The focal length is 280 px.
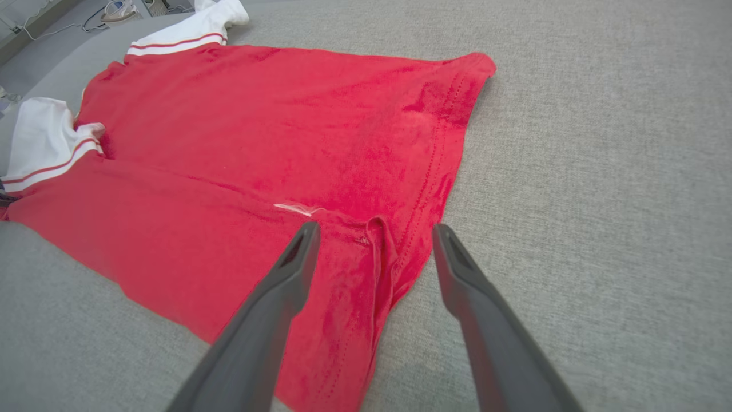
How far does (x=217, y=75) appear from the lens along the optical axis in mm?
273

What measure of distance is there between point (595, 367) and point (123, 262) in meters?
0.28

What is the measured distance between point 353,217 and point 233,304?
0.276 ft

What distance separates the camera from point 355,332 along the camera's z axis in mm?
137

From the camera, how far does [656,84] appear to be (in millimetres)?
173

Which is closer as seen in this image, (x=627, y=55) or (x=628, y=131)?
(x=628, y=131)

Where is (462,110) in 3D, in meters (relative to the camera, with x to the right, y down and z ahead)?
(0.063, -0.061, 0.176)

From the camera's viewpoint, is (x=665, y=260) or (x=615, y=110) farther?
(x=615, y=110)

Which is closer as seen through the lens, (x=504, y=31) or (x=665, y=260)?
(x=665, y=260)

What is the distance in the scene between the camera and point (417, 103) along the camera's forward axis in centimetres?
17.9

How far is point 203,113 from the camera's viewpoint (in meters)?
0.25

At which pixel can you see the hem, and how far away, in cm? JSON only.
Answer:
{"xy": [380, 252], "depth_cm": 15.0}

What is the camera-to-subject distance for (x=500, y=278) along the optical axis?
0.14 meters

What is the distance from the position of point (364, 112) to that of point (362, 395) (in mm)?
175

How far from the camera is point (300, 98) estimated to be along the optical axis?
228 mm

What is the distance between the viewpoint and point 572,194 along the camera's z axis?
15.0 cm

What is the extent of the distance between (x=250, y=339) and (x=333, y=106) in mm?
187

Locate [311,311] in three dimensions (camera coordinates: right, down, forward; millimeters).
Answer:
(-27, 55, 145)
